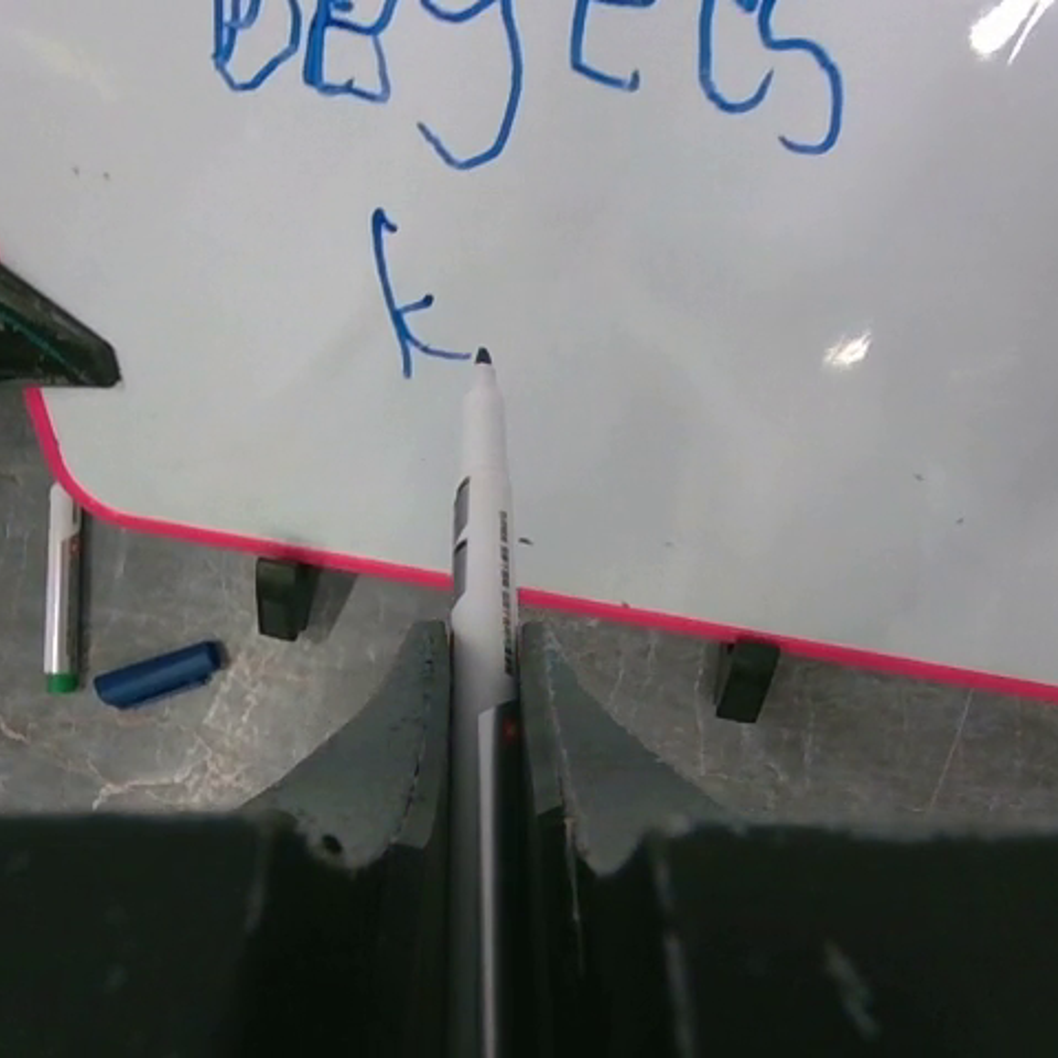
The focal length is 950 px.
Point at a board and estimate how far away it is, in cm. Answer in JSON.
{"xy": [895, 353], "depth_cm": 22.6}
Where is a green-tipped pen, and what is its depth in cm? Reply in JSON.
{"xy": [62, 596], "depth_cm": 33.2}
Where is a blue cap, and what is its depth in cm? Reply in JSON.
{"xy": [159, 673], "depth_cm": 32.6}
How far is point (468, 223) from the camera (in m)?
0.23
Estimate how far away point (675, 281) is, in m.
0.23
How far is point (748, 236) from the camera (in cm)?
21.7
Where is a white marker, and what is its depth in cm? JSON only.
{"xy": [481, 530], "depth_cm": 14.9}
